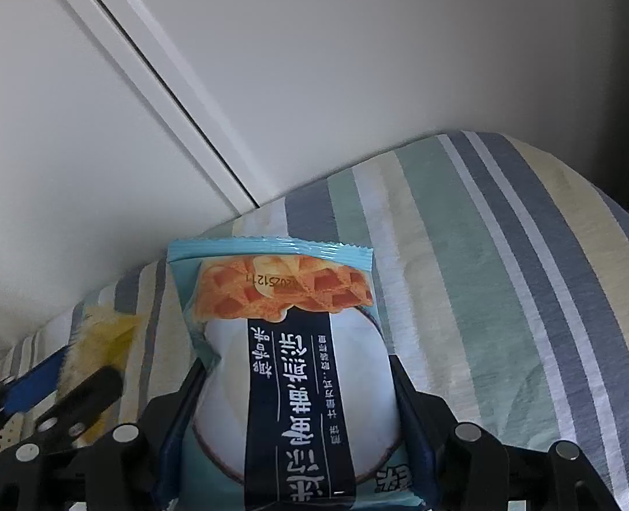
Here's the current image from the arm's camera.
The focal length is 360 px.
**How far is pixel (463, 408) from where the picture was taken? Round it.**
about 13 cm

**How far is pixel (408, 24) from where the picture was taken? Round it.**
about 18 cm

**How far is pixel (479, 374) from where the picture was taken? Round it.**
about 14 cm

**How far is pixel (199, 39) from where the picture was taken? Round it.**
about 16 cm

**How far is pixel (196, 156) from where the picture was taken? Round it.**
about 22 cm

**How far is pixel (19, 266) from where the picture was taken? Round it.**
about 24 cm

